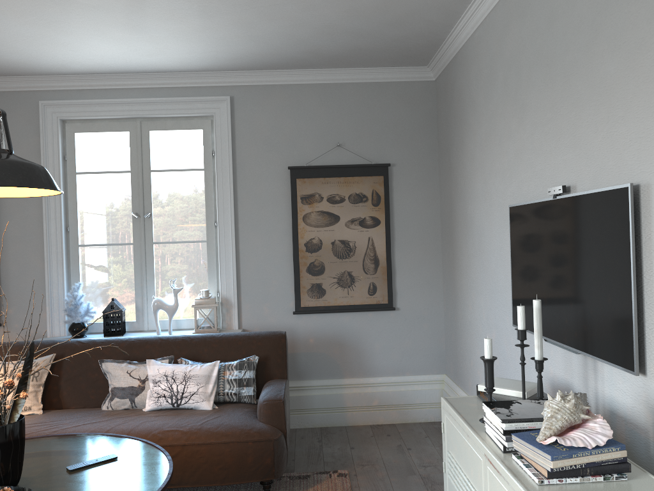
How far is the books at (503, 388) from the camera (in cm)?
225.7
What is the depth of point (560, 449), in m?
1.594
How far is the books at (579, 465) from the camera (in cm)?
160.2
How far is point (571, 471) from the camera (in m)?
1.591
